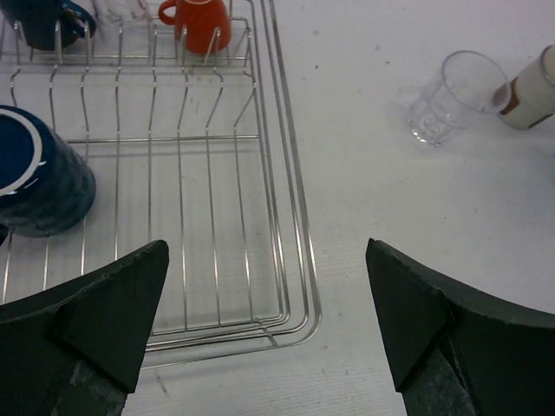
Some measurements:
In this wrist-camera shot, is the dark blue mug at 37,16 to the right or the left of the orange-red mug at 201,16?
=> left
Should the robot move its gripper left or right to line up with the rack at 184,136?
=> left
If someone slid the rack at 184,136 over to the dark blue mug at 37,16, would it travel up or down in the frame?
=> up
